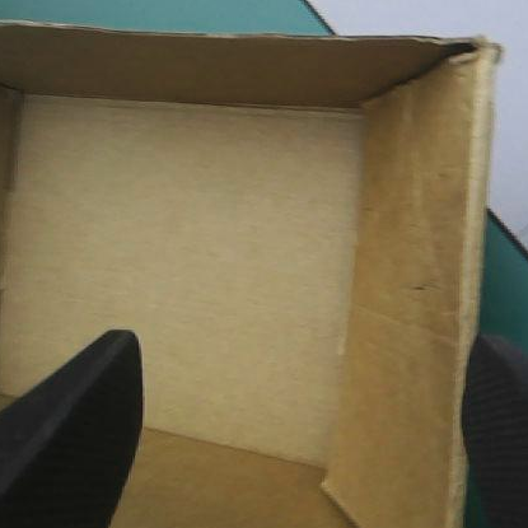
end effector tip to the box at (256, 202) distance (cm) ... 22
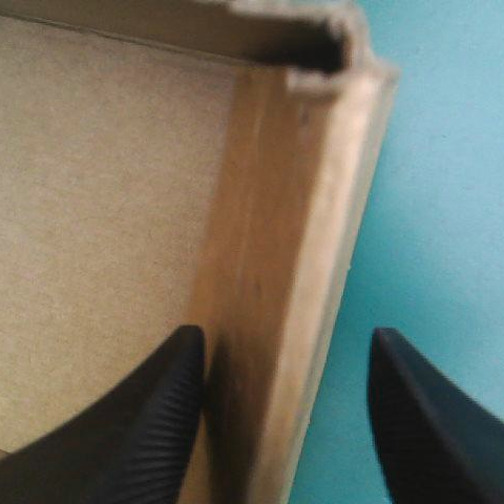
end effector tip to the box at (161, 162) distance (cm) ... 10
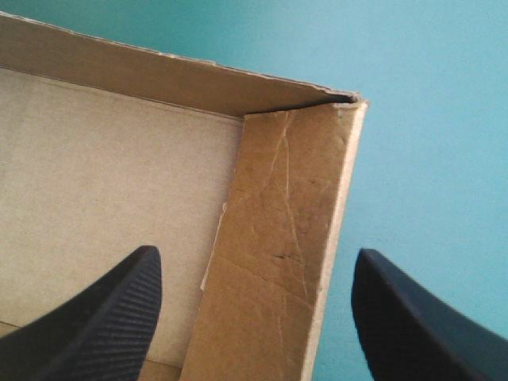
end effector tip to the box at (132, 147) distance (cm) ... 18
